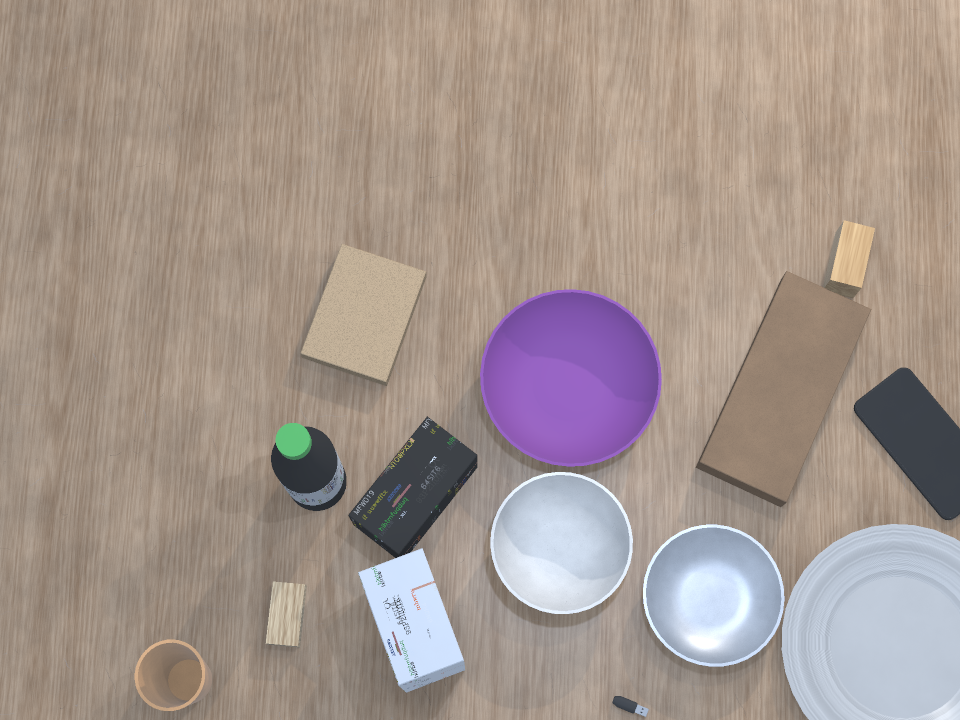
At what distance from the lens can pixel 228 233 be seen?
1.759 metres

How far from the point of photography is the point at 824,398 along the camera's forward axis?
1.685 metres

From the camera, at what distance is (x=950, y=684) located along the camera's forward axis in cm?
165.1

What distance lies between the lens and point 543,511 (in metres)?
1.686

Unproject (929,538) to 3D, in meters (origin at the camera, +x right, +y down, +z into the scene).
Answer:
(0.446, 0.177, 1.671)

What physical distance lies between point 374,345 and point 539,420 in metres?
0.184

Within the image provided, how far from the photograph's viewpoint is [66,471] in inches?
66.99

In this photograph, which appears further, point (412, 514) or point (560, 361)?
point (560, 361)

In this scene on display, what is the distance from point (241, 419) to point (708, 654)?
1.714 feet

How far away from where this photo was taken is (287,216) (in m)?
1.764

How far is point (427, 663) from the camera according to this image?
1.492 m

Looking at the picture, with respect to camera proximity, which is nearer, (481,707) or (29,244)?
(481,707)

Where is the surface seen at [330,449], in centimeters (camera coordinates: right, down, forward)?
(-13.8, 8.3, 155.8)

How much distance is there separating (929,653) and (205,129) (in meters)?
0.915

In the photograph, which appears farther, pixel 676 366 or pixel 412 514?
pixel 676 366

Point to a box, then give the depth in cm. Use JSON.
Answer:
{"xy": [363, 314], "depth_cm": 171.8}

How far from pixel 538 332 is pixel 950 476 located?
1.439 feet

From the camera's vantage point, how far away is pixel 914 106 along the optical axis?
1793 mm
